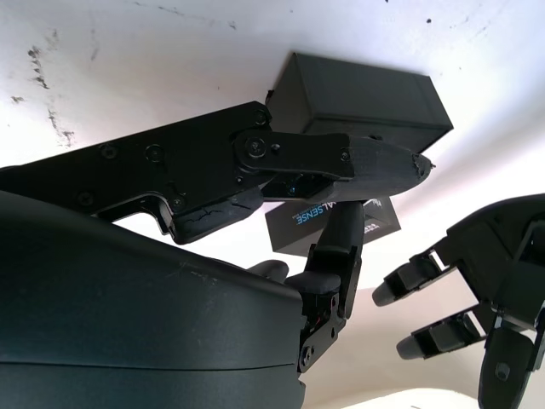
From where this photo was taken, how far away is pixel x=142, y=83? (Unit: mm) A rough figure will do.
147mm or so.
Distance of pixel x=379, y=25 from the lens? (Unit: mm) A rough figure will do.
The camera is 142mm from pixel x=379, y=25.
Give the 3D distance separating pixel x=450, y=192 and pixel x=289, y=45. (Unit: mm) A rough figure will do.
Straight line: 232mm.
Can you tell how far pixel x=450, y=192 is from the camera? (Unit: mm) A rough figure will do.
It's 308mm away.
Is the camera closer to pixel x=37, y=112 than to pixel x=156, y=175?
nope
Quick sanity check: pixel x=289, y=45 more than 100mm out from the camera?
yep
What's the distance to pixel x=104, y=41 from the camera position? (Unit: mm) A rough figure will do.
The depth is 127mm.
